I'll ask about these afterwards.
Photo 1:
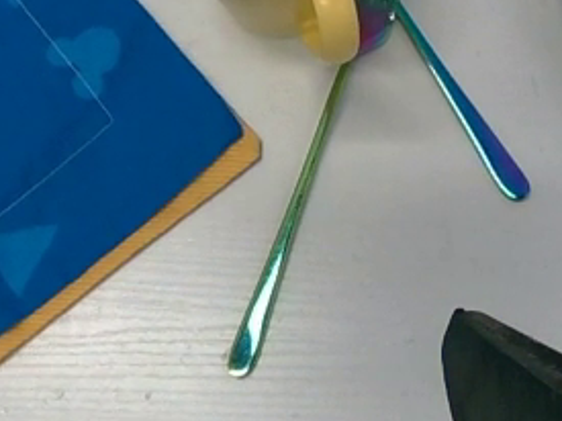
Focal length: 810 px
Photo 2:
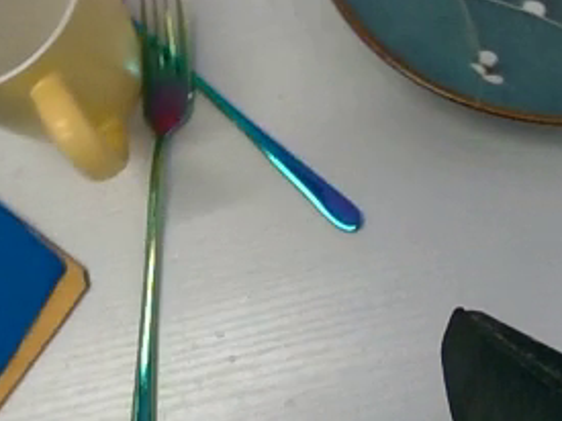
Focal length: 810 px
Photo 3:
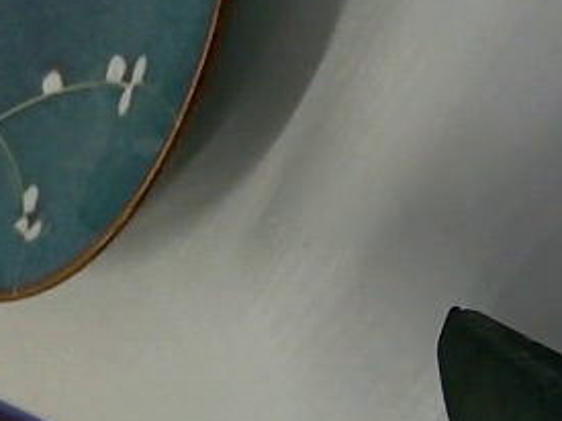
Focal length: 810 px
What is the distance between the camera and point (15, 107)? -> roughly 23 cm
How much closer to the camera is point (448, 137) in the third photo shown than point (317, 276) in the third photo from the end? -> 18 cm
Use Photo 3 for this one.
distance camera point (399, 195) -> roughly 17 cm
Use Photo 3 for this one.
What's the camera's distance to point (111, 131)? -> roughly 19 cm
